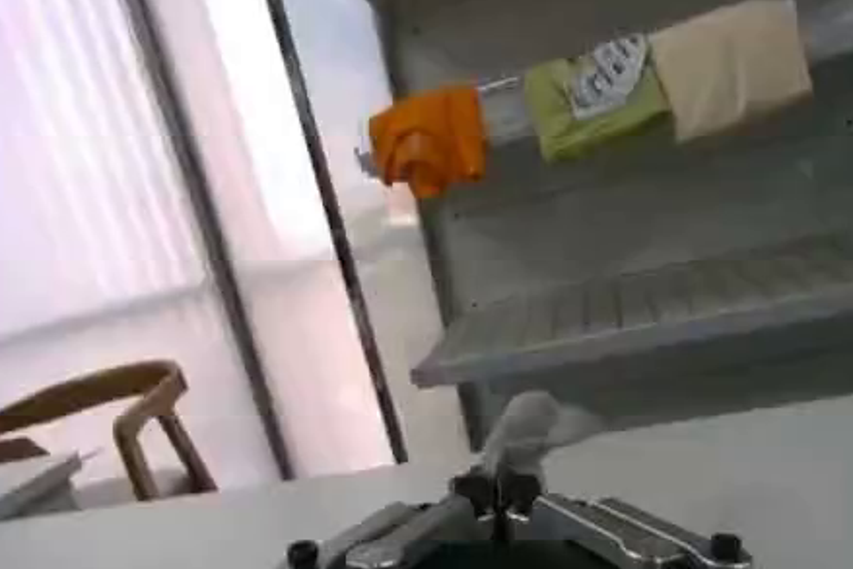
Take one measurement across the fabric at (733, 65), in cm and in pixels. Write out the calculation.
Physical size ≈ 19.1 cm
Opposite edges: (663, 88), (802, 44)
Size in the image = √((802 − 663)² + (88 − 44)²) = 146 px
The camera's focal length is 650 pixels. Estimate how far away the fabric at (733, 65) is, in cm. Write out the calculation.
Distance from the camera = focal length × physical size ÷ size in the image = 650 × 19.1 ÷ 146 = 85.0 cm
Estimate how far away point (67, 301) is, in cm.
198.5
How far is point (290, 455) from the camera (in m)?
1.943
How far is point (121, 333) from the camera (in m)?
1.974
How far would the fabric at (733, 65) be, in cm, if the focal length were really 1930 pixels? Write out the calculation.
Distance from the camera = focal length × physical size ÷ size in the image = 1930 × 19.1 ÷ 146 = 252.5 cm
